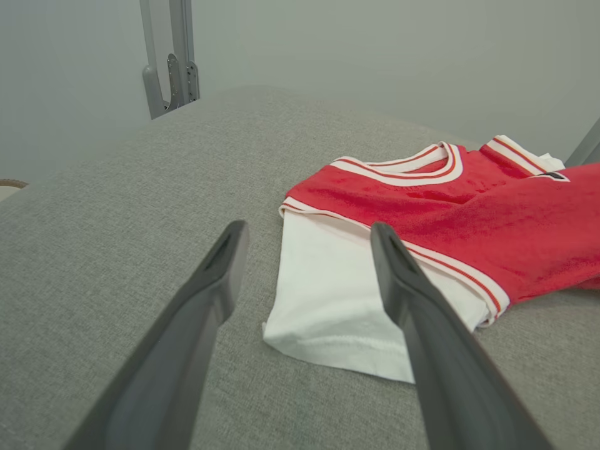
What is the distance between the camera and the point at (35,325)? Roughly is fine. about 168 mm
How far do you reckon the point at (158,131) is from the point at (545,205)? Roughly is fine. about 361 mm
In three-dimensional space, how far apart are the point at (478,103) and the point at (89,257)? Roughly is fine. about 738 mm
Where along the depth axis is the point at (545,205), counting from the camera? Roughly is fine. about 217 mm
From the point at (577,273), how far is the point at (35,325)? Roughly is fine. about 341 mm
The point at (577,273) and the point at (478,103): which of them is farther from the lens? the point at (478,103)
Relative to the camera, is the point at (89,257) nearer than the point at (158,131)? yes
